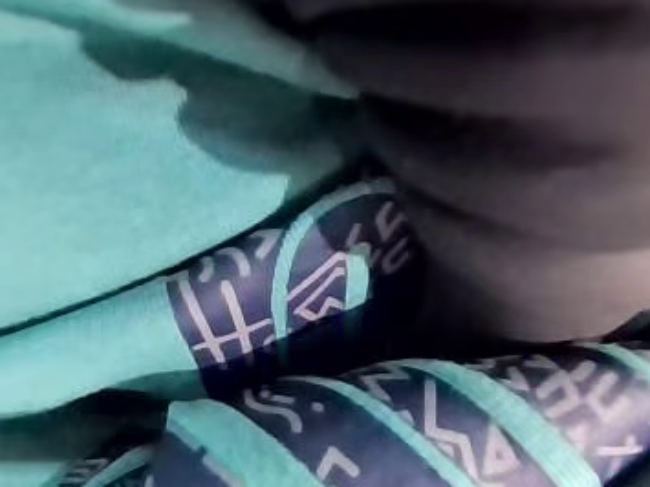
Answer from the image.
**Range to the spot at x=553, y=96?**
5.1 cm.

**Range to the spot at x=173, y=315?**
7.9 cm.

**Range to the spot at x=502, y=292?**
6.9 cm.

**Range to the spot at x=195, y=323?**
8.0 cm.

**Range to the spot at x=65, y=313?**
7.9 cm.

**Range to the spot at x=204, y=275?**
8.0 cm.

